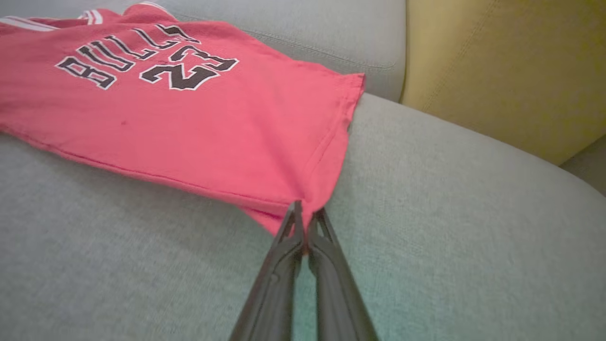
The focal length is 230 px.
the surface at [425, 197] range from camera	20.1 cm.
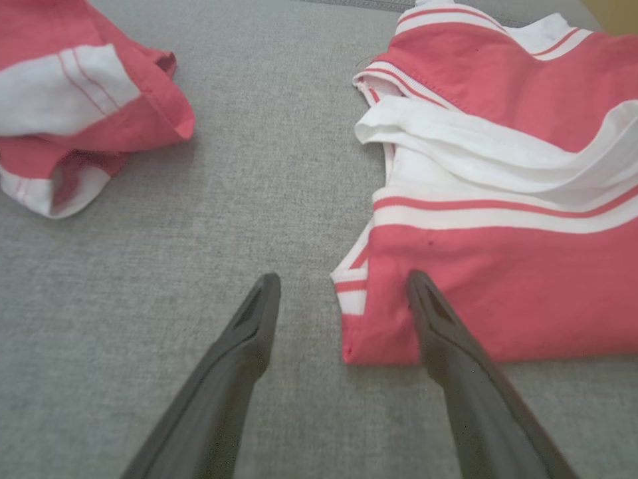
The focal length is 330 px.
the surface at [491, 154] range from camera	13.9 cm.
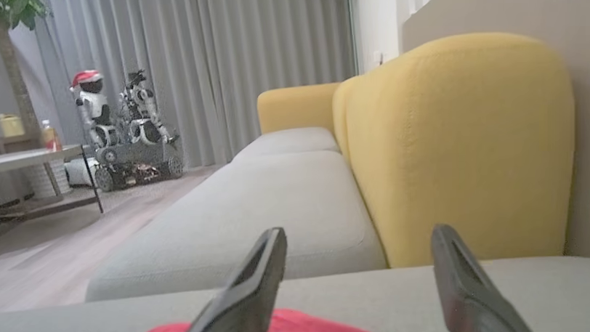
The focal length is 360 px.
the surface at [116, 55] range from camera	385.3 cm.
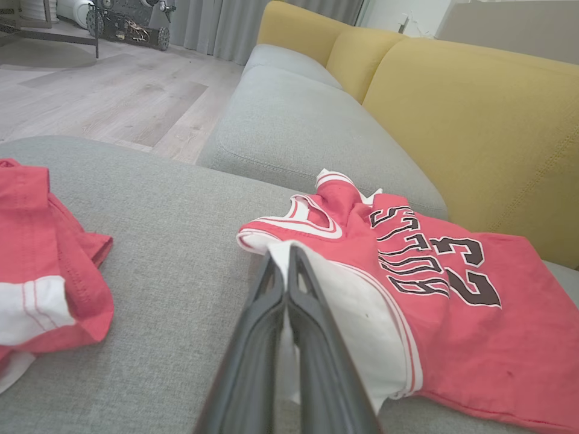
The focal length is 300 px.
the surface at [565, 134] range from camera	52.0 cm.
